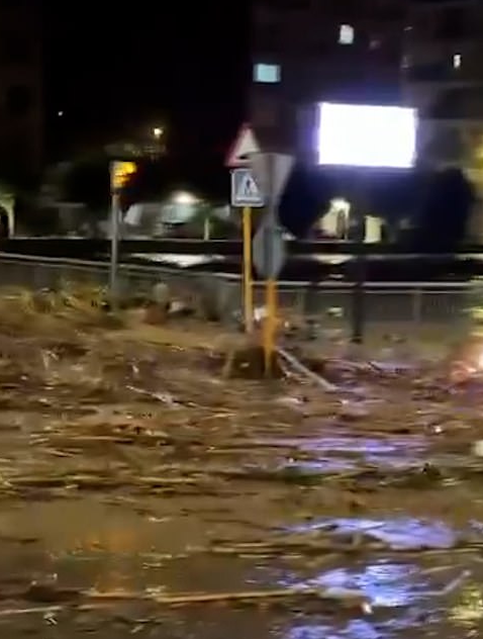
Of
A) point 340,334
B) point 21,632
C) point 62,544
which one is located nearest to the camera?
point 21,632

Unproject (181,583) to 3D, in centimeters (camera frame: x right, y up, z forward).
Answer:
(-31, -134, 768)

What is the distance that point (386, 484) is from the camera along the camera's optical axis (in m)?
10.6

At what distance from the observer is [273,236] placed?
16.8 meters

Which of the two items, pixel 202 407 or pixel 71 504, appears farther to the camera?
pixel 202 407

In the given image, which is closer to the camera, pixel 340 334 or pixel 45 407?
pixel 45 407

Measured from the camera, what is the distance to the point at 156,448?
11.9 meters

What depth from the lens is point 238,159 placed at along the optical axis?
693 inches

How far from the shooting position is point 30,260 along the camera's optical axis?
35.9 meters

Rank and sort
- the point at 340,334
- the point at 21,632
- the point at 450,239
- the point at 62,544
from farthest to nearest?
the point at 450,239
the point at 340,334
the point at 62,544
the point at 21,632

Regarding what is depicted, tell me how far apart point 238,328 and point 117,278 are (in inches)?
262

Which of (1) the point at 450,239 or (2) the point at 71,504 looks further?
(1) the point at 450,239

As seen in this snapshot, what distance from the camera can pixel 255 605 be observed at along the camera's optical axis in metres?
7.28

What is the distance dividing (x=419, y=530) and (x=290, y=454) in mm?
2792

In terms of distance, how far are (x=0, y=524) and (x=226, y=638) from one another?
2.81 meters

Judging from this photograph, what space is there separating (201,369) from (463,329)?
9422 millimetres

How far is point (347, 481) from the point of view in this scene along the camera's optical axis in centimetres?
1063

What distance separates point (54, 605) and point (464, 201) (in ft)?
197

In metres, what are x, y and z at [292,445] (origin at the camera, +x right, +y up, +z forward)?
(0.41, -1.02, 12.24)

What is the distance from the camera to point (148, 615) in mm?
7049

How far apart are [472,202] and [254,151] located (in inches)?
2080

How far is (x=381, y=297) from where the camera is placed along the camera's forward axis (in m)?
27.3

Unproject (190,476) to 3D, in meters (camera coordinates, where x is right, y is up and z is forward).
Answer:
(-0.36, -1.12, 10.77)
